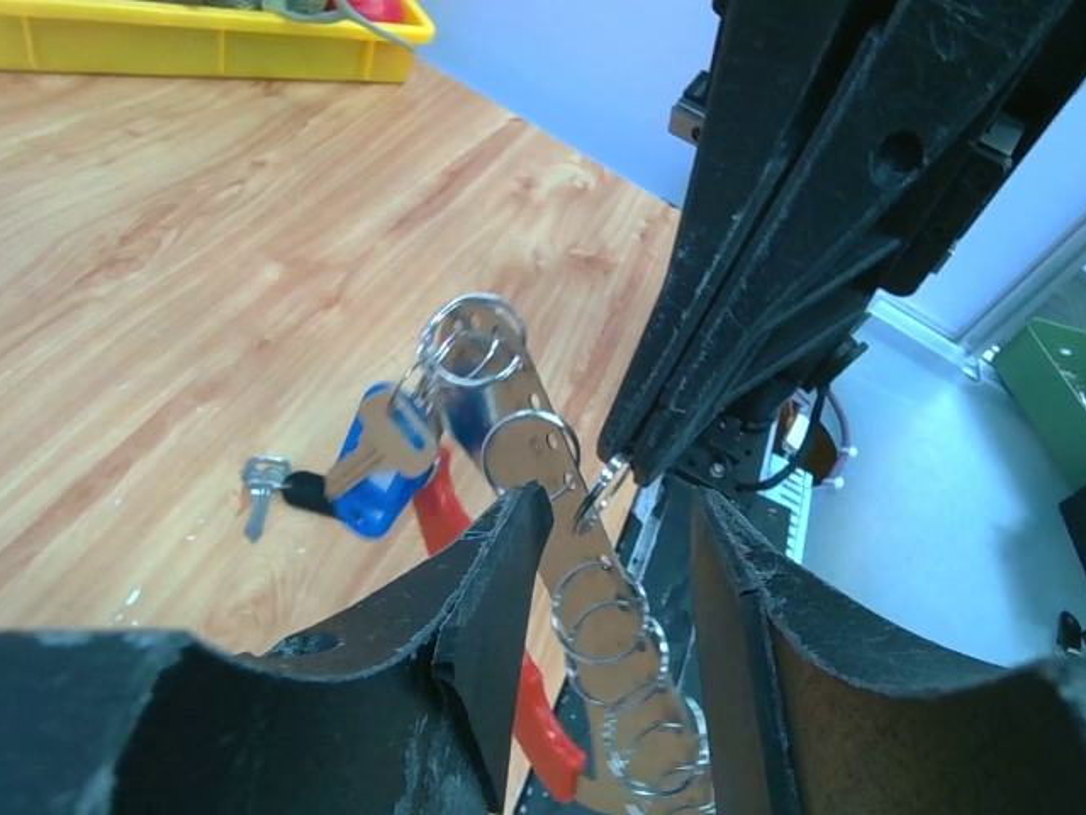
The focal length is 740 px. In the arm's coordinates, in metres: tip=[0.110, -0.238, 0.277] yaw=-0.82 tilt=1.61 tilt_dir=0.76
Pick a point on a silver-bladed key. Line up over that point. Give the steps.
Silver-bladed key: at (267, 467)
Where the gripper would land: (583, 538)
Error right in the image: about -0.105 m
Error up in the image: about 0.164 m
Image right, in the arm's axes = (cos(yaw), sin(yaw)) = (cos(-0.82), sin(-0.82)) = (0.682, -0.731)
Image up, in the arm's axes = (-sin(yaw), cos(yaw)) = (0.731, 0.682)
Move = error right * image right + error up * image up = -0.105 * (0.682, -0.731) + 0.164 * (0.731, 0.682) = (0.048, 0.189) m
Goal = tip + move = (0.110, -0.238) + (0.048, 0.189) = (0.158, -0.049) m
Distance to move = sqrt(0.048^2 + 0.189^2) = 0.195 m
Lined up to begin with (within 0.02 m)? 0.195 >= 0.02, so no
